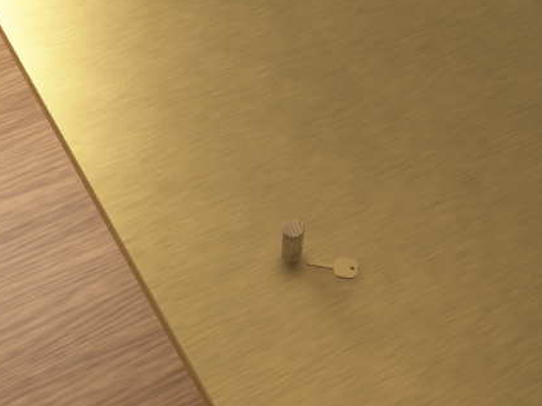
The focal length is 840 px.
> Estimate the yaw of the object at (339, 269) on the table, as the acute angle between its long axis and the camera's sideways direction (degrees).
10 deg
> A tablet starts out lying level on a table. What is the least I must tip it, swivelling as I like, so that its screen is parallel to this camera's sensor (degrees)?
36 deg
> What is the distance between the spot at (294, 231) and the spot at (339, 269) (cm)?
6 centimeters
